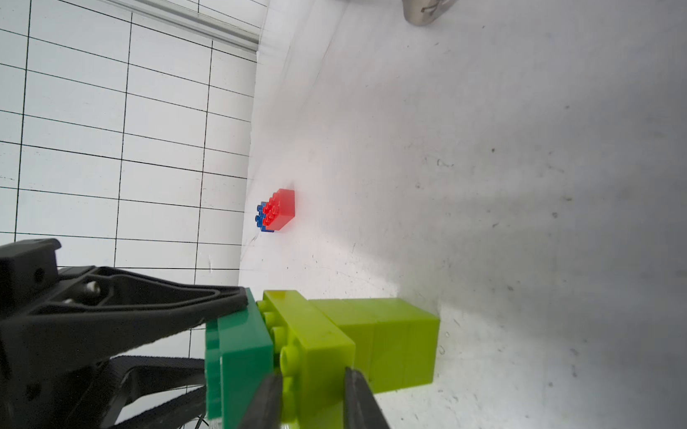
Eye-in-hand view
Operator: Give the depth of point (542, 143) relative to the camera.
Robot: 11.2 centimetres
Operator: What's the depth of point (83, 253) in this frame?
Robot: 52.0 centimetres
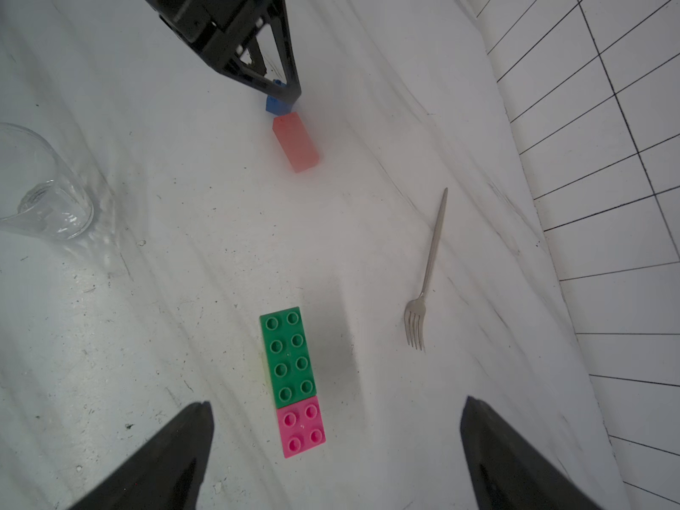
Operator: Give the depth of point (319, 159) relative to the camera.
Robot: 36.8 centimetres
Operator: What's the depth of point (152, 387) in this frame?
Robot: 26.6 centimetres
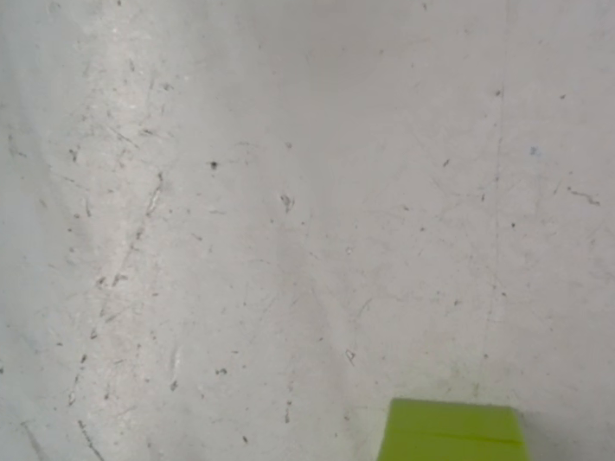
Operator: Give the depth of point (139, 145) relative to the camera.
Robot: 15.3 centimetres
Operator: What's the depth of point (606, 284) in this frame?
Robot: 12.9 centimetres
